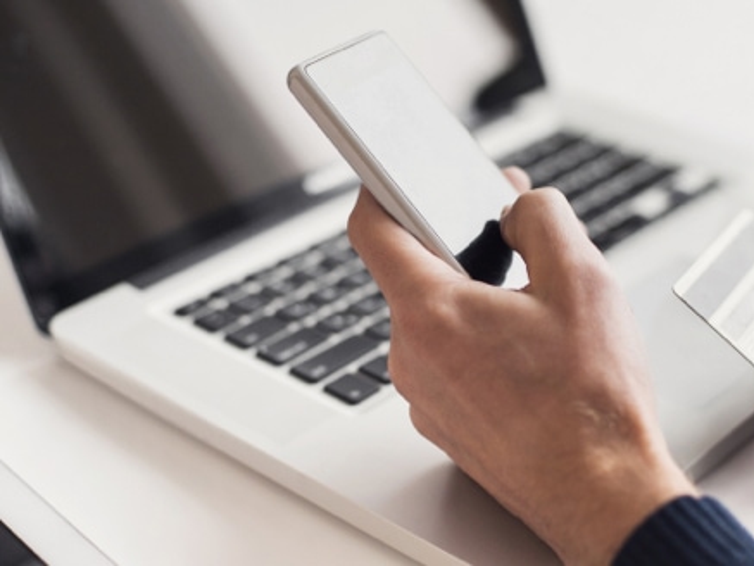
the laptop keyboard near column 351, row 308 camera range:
0.660 m.
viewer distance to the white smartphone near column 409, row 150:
0.571 m.
